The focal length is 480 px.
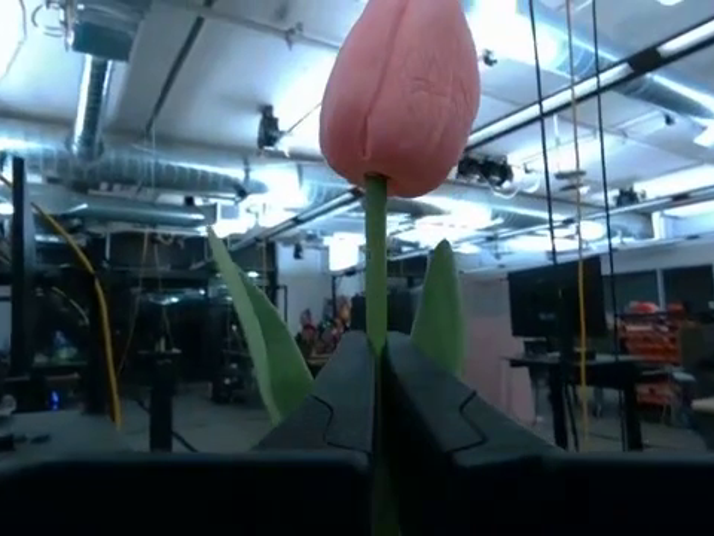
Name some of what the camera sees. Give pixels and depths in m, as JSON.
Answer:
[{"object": "pink tulip", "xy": [399, 87], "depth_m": 0.100}]

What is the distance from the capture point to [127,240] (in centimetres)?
507.2

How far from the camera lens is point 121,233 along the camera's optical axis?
5.072m

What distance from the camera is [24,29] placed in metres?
2.815

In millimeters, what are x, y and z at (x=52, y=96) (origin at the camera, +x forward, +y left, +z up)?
(3461, 2274, 1283)

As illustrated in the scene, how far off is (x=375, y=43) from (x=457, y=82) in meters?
0.019

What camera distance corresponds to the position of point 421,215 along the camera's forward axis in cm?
539.7

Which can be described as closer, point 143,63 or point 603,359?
point 603,359

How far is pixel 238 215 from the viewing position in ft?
17.262

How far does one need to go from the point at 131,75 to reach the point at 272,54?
1054 millimetres

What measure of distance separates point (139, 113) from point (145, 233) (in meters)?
1.646

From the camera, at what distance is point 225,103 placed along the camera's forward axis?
3809 mm

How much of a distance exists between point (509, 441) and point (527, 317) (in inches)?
117.87

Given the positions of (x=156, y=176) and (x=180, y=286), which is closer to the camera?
(x=156, y=176)

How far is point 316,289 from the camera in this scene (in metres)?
5.289

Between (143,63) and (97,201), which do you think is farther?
(97,201)

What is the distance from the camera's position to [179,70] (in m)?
3.384

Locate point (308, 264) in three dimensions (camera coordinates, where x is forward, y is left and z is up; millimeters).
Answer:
(5333, 543, 40)
